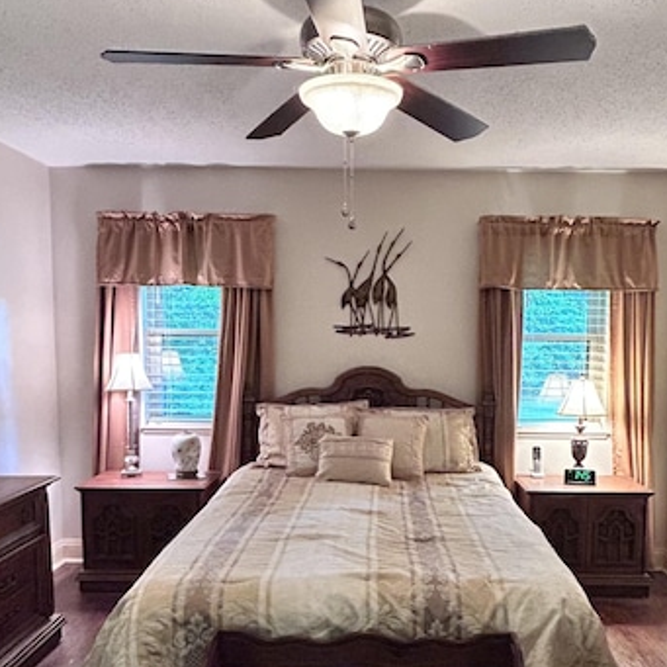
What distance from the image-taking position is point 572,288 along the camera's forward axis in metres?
4.36

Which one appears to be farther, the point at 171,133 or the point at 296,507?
the point at 171,133

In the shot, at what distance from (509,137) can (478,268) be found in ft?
3.16

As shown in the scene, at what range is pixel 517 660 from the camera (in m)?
1.94

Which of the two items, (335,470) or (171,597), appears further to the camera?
(335,470)

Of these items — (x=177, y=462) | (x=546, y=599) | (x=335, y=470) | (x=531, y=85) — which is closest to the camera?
(x=546, y=599)

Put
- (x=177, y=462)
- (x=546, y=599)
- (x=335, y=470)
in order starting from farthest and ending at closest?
1. (x=177, y=462)
2. (x=335, y=470)
3. (x=546, y=599)

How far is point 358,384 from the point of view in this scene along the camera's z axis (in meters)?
4.42

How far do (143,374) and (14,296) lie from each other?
2.81 feet

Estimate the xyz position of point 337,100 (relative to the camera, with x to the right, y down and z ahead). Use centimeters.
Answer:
(2, -64, 200)

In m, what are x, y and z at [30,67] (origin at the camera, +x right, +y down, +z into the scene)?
(-1.21, -1.05, 2.98)

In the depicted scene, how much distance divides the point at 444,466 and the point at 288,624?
6.36 ft

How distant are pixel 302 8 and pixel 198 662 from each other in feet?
7.20

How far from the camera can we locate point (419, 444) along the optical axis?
385 centimetres

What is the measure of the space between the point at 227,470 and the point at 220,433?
25 centimetres

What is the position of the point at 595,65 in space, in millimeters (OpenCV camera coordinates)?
(1042, -1041, 2751)

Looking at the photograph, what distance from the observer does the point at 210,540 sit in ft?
8.68

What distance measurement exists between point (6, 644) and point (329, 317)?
2.59 metres

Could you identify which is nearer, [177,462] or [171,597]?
[171,597]

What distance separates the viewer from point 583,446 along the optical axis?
13.5 ft

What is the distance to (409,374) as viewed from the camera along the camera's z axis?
4.50m

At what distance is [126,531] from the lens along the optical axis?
4088 mm

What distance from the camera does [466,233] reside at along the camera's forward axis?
14.7 ft
